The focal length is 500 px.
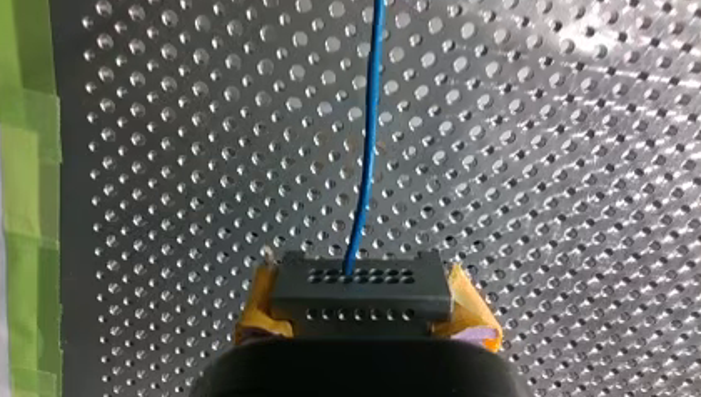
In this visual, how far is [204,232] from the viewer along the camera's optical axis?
0.361 meters

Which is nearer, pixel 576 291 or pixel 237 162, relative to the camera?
pixel 237 162

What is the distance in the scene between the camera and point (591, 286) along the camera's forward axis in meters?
0.364

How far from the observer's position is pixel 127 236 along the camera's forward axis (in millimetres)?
364

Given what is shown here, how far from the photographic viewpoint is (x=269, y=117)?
0.329 meters

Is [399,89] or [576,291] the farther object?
[576,291]

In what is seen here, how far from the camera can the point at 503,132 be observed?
0.326m

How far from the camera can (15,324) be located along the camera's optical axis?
0.397 metres

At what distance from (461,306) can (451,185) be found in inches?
8.90

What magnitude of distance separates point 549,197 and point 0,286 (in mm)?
412

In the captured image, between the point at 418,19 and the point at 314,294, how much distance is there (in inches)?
9.16

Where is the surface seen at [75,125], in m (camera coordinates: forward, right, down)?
(0.336, -0.181, -0.048)

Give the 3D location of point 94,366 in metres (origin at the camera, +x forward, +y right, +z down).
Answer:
(0.409, -0.209, 0.137)

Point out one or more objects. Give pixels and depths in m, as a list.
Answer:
- dark connector (361, 287): 0.119 m

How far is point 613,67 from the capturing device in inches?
12.22

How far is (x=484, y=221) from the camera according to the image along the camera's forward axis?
0.352 meters

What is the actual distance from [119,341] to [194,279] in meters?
0.087

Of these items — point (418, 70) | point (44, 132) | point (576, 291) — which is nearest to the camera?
point (418, 70)
